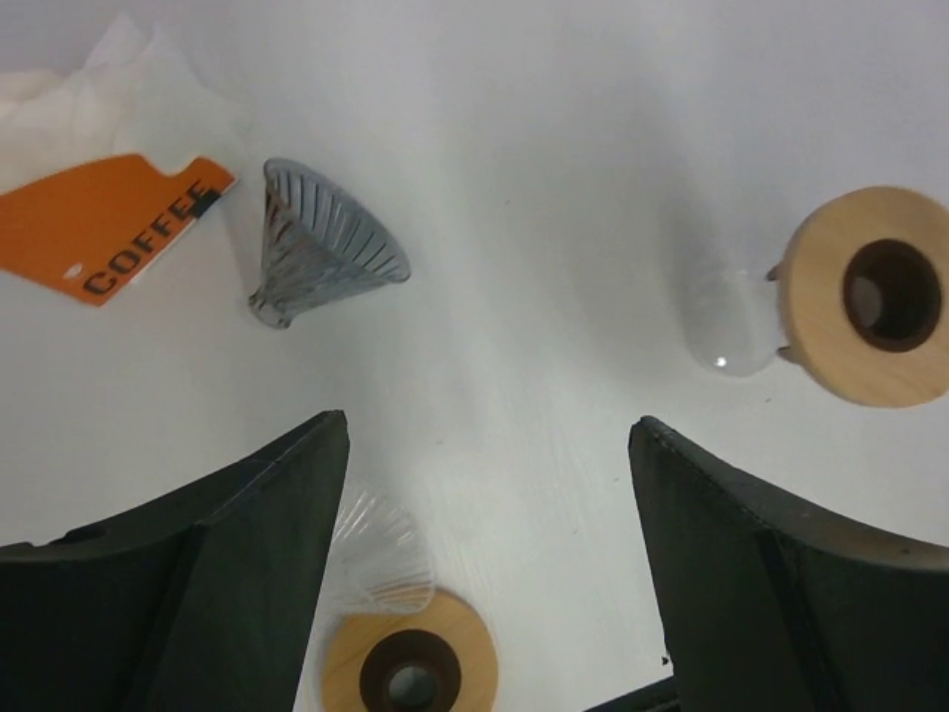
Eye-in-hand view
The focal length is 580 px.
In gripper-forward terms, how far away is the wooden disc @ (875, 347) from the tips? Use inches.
about 4.7 inches
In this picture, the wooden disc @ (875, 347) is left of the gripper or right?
right
